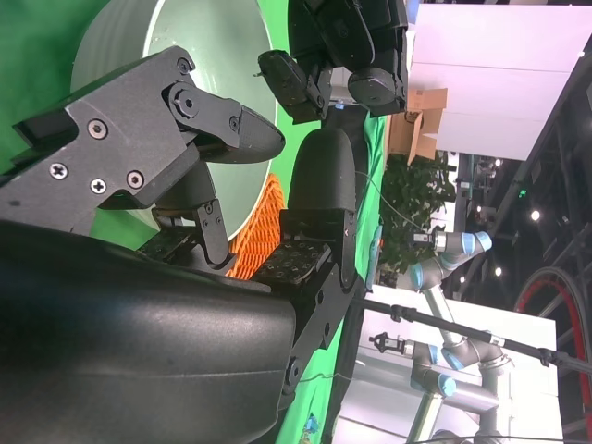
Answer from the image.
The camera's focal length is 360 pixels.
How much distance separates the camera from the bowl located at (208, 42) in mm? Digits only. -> 315
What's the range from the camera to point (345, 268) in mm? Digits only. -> 148
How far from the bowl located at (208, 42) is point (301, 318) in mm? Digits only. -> 282
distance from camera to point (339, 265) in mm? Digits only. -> 145
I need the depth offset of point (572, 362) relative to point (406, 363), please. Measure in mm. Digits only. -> -698
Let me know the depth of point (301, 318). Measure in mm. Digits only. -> 124
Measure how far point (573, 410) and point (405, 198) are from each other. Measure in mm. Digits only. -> 2738
